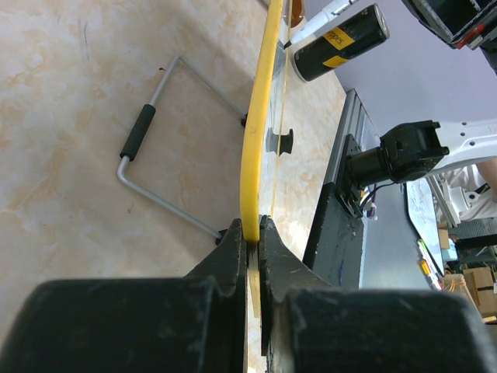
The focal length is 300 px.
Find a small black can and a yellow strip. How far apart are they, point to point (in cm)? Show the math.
Small black can: at (363, 31), depth ≈ 44.2 cm
Yellow strip: at (261, 91), depth ≈ 10.2 cm
Gap across the image ≈ 25.3 cm
Depth gap = 44.2 − 10.2 = 34.0 cm
Straight-line distance = √(gap across the image² + depth gap²) = √(25.3² + 34.0²) = 42.4 cm
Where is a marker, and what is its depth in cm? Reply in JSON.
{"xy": [331, 11], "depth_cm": 21.3}
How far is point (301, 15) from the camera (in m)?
0.519
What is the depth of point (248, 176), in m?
0.092
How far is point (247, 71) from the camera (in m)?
0.395
